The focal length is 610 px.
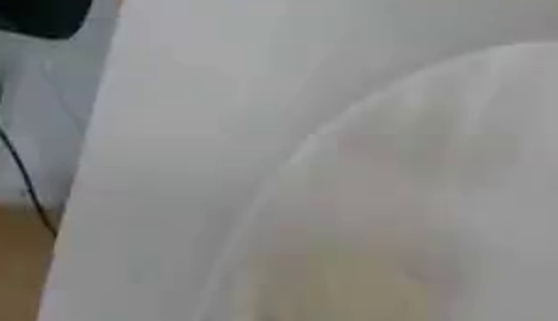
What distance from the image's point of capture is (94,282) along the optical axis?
0.257 meters

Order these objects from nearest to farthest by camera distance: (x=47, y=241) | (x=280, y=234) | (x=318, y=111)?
1. (x=280, y=234)
2. (x=318, y=111)
3. (x=47, y=241)

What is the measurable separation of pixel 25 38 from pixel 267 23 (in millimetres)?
619

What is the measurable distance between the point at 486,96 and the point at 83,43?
66.4 centimetres

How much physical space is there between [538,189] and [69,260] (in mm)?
198

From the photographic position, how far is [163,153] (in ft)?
0.881

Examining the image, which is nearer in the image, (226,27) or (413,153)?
(413,153)

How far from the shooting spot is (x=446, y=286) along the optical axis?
0.239 meters

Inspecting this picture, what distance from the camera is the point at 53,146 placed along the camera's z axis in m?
0.793

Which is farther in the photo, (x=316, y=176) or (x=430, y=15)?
(x=430, y=15)

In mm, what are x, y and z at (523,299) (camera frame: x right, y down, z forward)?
(99, 56, 237)

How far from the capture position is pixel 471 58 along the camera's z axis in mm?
238

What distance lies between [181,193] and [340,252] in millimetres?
74

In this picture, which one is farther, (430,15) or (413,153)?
(430,15)

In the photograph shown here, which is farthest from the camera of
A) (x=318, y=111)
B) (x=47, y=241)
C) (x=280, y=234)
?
(x=47, y=241)

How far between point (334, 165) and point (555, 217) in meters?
0.094

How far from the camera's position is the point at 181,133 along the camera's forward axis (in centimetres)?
27.0

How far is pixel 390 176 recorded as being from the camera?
0.788 feet

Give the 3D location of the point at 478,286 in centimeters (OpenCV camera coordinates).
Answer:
(8.1, 5.1, 23.9)

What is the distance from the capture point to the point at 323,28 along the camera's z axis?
0.914 feet

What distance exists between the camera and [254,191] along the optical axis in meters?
0.262

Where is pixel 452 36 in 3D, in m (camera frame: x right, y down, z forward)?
(0.078, -0.055, 0.274)

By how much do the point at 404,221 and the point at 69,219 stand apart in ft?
0.464
